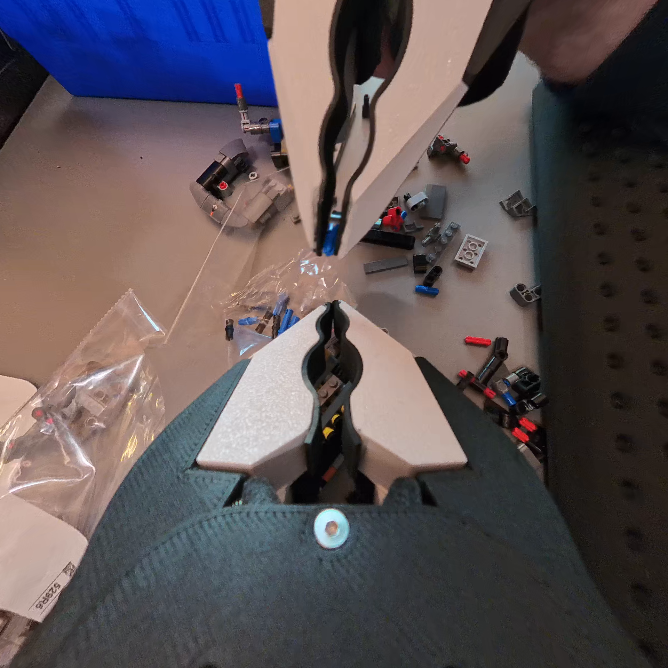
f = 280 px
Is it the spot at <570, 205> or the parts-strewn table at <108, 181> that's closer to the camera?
spot at <570, 205>
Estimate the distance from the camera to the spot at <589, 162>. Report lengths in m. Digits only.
0.20
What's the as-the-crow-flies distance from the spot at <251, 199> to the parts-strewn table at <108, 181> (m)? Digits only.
0.14
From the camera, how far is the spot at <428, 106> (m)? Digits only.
0.08
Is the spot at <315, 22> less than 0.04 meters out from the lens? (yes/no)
No.
